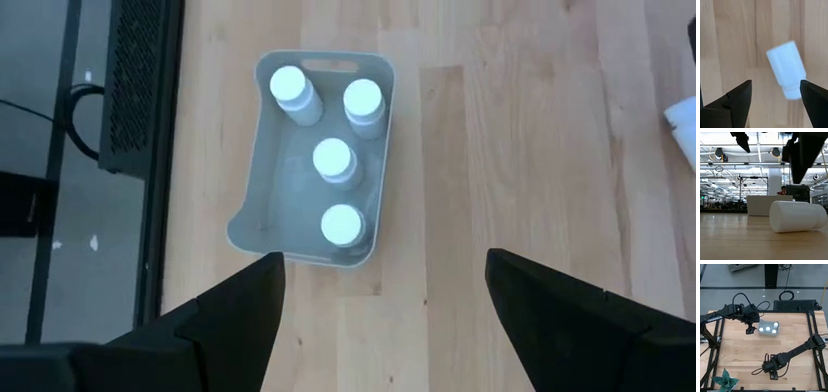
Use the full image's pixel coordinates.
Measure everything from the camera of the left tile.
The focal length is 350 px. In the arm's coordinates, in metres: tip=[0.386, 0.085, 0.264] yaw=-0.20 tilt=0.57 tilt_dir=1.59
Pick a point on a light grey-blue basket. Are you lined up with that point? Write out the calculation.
Light grey-blue basket: at (285, 207)
Spot straight below the gripper: (398, 268)
Gap right in the picture ≈ -0.124 m
Gap up in the picture ≈ 0.068 m
Picture right, in the arm's axes = (cos(yaw), sin(yaw)) = (cos(-0.20), sin(-0.20)) = (0.980, -0.199)
Picture up, in the arm's axes = (-sin(yaw), cos(yaw)) = (0.199, 0.980)
Move = gap right × picture right + gap up × picture up = -0.124 × (0.980, -0.199) + 0.068 × (0.199, 0.980) = (-0.108, 0.091) m
Target = tip + move = (0.386, 0.085) + (-0.108, 0.091) = (0.278, 0.176) m
Distance to move = √((-0.108)² + 0.091²) = 0.141 m
Lined up (within 0.02 m)? 0.141 ≥ 0.02, so no
